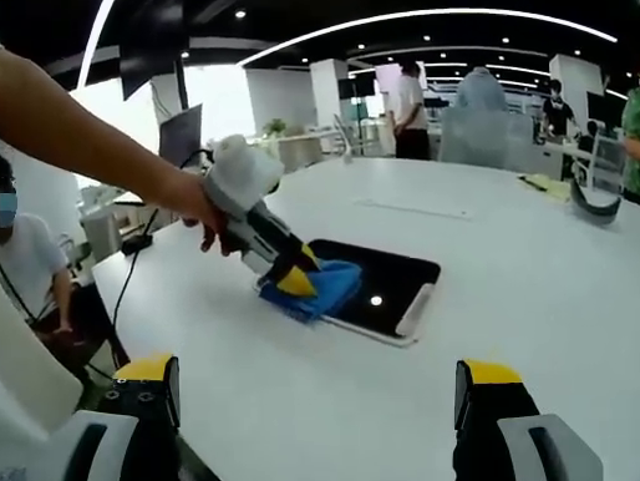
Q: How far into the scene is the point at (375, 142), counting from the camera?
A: Around 162.0 inches.
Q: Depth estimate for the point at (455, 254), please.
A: Around 15.0 inches.
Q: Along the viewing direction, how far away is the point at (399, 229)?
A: Around 19.2 inches.
